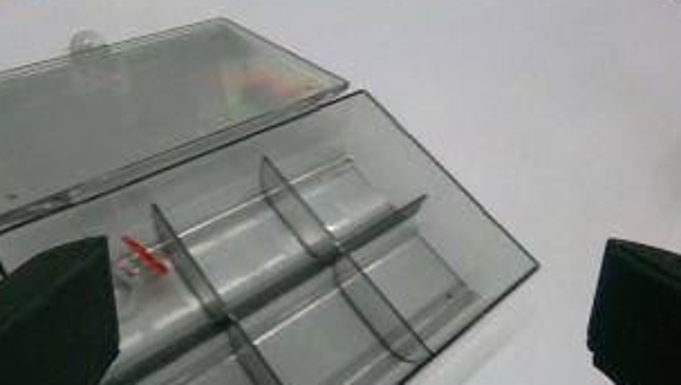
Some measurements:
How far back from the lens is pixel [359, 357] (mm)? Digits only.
213
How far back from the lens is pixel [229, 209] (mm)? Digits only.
238
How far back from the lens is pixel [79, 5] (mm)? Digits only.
303
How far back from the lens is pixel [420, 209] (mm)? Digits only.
256
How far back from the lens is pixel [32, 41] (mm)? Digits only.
274
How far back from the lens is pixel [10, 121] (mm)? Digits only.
225
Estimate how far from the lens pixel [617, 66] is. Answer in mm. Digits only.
442
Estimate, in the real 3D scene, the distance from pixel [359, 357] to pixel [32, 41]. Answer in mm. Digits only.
255
